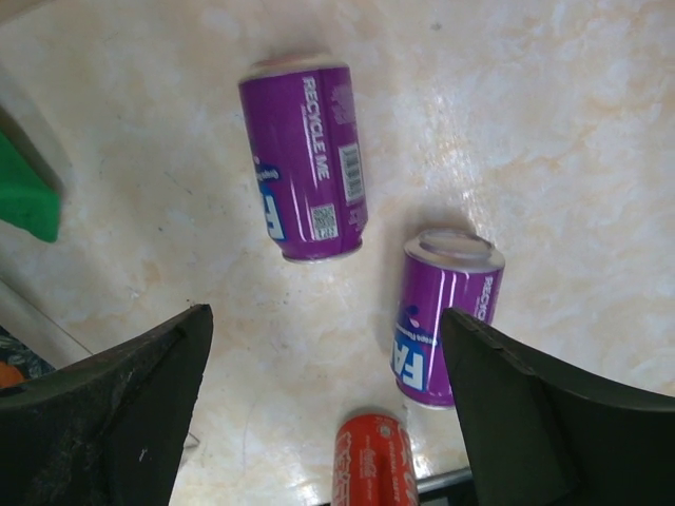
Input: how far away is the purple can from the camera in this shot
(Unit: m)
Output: roughly 0.223 meters
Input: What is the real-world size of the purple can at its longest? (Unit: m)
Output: roughly 0.113 meters
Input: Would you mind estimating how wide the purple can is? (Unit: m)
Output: roughly 0.061 meters
